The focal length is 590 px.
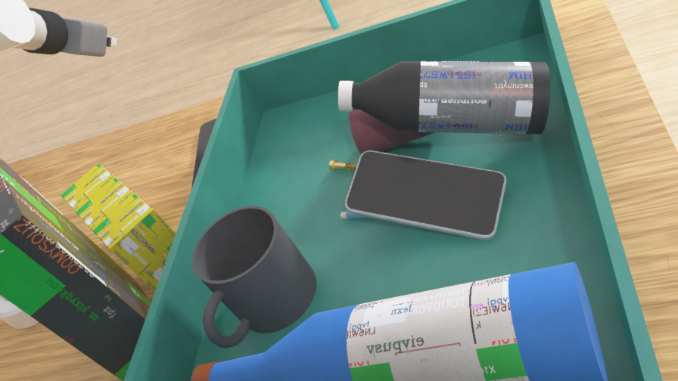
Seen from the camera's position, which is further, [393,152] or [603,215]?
[393,152]

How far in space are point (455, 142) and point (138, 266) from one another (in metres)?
0.362

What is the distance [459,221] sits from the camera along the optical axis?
540 millimetres

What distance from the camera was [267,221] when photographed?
0.567m

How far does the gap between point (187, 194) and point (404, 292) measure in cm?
36.4

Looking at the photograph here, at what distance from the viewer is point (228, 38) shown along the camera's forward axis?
2.538 metres

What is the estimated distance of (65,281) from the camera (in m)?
0.479

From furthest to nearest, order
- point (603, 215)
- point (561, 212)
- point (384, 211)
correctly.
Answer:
1. point (384, 211)
2. point (561, 212)
3. point (603, 215)

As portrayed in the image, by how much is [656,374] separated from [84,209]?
57.8 cm

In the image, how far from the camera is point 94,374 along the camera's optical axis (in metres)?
0.621

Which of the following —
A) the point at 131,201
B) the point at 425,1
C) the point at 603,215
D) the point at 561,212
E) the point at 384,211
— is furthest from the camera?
the point at 425,1

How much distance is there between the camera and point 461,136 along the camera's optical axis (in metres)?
0.640

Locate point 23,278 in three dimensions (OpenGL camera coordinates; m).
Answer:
(-0.245, -0.068, -0.457)

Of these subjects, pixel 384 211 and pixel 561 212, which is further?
pixel 384 211

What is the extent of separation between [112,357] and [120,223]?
146 mm

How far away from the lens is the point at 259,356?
0.454 m

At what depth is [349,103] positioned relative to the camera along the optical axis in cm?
57.7

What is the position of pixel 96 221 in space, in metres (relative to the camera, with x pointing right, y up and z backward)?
(-0.262, -0.033, -0.639)

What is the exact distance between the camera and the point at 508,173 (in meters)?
0.579

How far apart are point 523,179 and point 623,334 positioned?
7.10 inches

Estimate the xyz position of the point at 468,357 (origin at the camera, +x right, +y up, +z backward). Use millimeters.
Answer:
(79, -101, -357)

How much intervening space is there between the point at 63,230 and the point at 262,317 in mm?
199
